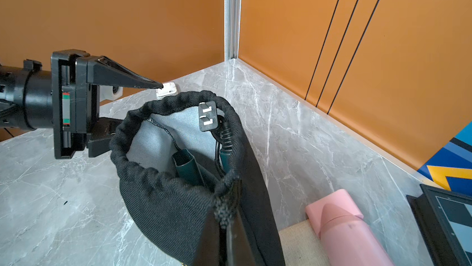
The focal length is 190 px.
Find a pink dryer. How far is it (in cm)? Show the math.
Location: (350, 238)
Edge pixels: (328, 260), (372, 232)
Size in the image = √((372 − 328)² + (260 − 232)²) = 52 px
Actual size ≈ 6.4 cm
Distance = focal length × actual size / size in the image = 190 × 6.4 / 52 = 23.4 cm
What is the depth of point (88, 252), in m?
0.276
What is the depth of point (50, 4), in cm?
41.0
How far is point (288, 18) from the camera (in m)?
0.516
